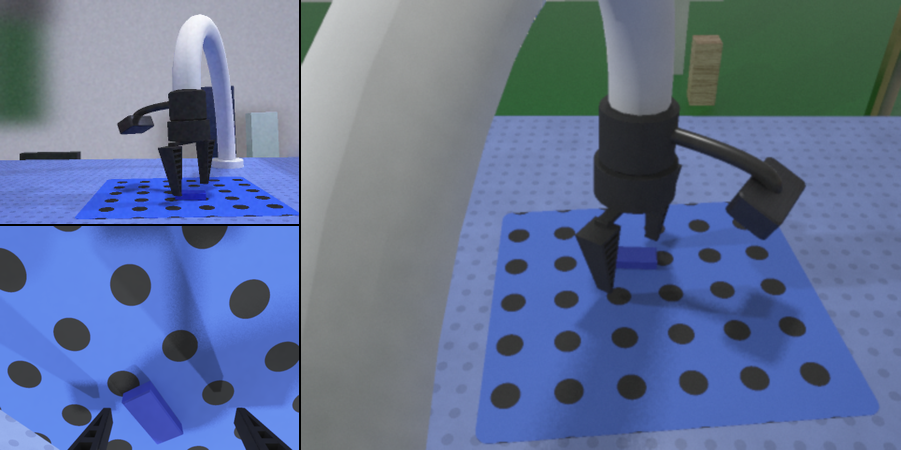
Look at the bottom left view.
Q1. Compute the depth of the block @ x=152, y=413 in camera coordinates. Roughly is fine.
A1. ~0.14 m.

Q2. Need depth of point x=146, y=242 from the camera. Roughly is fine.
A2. ~0.10 m.

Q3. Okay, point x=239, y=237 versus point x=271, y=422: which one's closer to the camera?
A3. Point x=239, y=237.

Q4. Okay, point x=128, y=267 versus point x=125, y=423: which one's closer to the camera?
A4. Point x=128, y=267.

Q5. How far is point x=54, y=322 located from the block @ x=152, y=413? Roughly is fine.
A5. ~0.09 m.

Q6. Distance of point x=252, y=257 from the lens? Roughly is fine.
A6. ~0.10 m.

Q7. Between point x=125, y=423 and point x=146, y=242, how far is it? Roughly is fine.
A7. ~0.14 m.

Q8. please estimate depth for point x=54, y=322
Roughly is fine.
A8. ~0.12 m.

